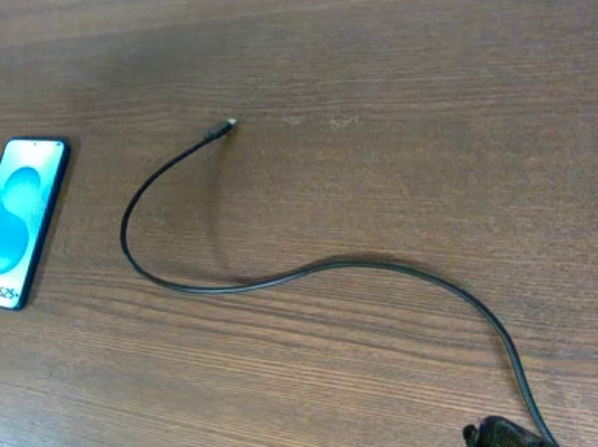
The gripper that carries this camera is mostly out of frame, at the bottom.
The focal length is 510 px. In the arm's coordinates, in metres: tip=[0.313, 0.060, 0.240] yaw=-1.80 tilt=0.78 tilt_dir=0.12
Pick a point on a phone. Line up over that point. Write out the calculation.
Phone: pixel (11, 236)
Where the gripper would land: (363, 417)
Gap right in the image ≈ -0.298 m
Gap up in the image ≈ 0.149 m
Image right, in the arm's axes = (cos(yaw), sin(yaw)) = (cos(-1.80), sin(-1.80)) = (-0.227, -0.974)
Image up, in the arm's axes = (-sin(yaw), cos(yaw)) = (0.974, -0.227)
Move = gap right × image right + gap up × image up = -0.298 × (-0.227, -0.974) + 0.149 × (0.974, -0.227) = (0.213, 0.256) m
Goal = tip + move = (0.313, 0.060) + (0.213, 0.256) = (0.526, 0.316) m
Length of the move = √(0.213² + 0.256²) = 0.333 m
Lined up before moving (within 0.02 m)? 0.333 ≥ 0.02, so no
